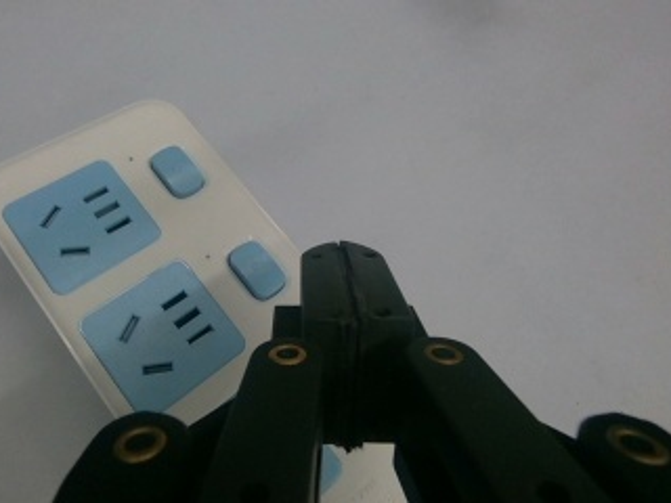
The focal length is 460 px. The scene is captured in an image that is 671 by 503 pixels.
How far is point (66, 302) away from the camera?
11.9cm

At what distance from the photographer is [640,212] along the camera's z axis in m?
0.235

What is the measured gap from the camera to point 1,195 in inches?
4.94

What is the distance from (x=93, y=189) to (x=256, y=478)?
11.7 centimetres

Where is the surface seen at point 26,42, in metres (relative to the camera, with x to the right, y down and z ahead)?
(-0.133, -0.090, 0.183)

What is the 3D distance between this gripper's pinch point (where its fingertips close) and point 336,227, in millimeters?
76

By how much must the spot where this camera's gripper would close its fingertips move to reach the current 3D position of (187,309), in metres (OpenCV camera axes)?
(-0.042, 0.009, 0.015)

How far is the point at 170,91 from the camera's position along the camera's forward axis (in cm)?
19.3

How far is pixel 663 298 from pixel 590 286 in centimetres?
3.7

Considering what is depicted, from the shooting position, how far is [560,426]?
179 millimetres

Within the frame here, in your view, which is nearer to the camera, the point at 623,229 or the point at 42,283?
the point at 42,283

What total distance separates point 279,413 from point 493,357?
0.470 feet

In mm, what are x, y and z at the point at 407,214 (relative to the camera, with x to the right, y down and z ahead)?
(31, -16, 199)

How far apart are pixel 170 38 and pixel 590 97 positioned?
0.731 feet

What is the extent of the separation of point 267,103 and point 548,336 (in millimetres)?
156

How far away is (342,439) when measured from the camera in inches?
3.23

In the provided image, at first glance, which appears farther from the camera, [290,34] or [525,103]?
[525,103]

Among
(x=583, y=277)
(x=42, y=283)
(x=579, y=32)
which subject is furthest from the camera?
(x=579, y=32)

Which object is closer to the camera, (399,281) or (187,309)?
(187,309)

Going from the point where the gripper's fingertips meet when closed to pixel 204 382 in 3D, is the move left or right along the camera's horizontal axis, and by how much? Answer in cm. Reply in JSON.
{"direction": "left", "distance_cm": 3.5}

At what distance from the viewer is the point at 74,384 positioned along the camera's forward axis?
14.0cm

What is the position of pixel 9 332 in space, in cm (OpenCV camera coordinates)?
(-10.8, 2.7, 14.0)

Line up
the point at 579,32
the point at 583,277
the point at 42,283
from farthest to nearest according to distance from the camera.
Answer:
the point at 579,32
the point at 583,277
the point at 42,283

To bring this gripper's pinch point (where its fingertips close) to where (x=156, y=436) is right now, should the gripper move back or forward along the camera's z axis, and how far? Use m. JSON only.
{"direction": "back", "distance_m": 0.058}

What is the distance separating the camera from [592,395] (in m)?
0.188

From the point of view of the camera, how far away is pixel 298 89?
211mm

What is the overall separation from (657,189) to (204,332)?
239mm
